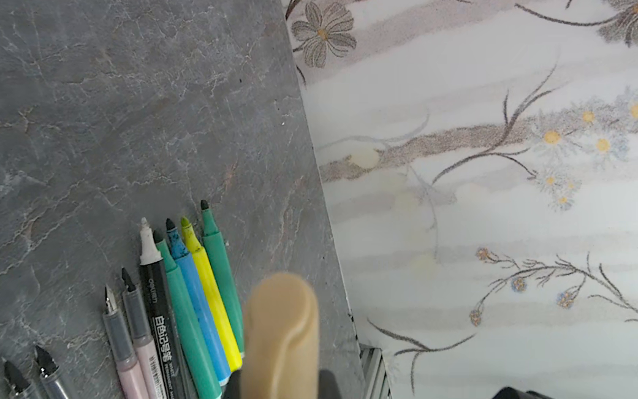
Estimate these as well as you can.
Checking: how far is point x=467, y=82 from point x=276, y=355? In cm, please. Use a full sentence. The vector from point x=467, y=82 to point x=276, y=355 has a length of 61.6 centimetres.
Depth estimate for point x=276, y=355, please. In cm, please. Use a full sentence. From the lens, point x=276, y=355 is about 7.4 centimetres away.
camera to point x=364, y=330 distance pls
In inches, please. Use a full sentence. Seen from the camera, point x=364, y=330 lies at a depth of 30.0 inches.
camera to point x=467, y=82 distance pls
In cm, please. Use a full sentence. From the lens, point x=467, y=82 is about 61.6 centimetres away.
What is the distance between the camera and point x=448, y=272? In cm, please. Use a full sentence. From where the picture was taken, point x=448, y=272 is about 69.6 centimetres away.
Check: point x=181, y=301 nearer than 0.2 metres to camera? no
